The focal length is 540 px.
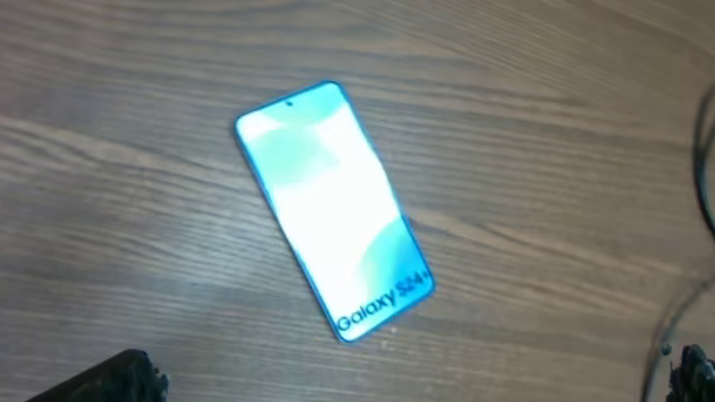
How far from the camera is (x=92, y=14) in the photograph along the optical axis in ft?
1.069

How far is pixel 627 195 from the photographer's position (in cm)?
43.9

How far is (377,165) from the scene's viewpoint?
362 mm

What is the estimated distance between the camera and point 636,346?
42.6 centimetres

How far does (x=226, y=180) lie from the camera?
1.112 feet

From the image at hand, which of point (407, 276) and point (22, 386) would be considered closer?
point (22, 386)

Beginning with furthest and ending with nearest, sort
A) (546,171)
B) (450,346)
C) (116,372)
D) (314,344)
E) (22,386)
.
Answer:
(546,171) → (450,346) → (314,344) → (22,386) → (116,372)

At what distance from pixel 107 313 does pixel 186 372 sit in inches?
2.15

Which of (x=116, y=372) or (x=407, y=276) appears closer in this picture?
(x=116, y=372)

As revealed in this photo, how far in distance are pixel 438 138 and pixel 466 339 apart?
0.475 ft

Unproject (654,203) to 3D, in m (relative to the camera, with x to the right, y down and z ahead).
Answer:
(0.262, 0.002, 0.447)

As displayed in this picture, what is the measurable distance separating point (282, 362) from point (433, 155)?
0.172m

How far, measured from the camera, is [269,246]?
0.343 m

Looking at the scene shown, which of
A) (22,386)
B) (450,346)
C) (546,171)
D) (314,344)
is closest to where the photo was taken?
(22,386)

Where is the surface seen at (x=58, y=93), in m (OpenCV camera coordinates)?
(-0.163, -0.059, 0.316)

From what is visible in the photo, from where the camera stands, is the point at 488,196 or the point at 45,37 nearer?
the point at 45,37

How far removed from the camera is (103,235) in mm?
316

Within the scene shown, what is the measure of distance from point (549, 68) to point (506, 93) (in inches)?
1.99

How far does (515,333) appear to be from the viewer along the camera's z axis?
0.391m

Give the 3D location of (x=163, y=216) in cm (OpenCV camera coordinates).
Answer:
(-11.0, 0.9, 32.6)

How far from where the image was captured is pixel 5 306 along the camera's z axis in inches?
11.80

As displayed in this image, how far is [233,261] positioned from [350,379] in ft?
0.348

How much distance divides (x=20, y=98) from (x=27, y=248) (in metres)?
0.080
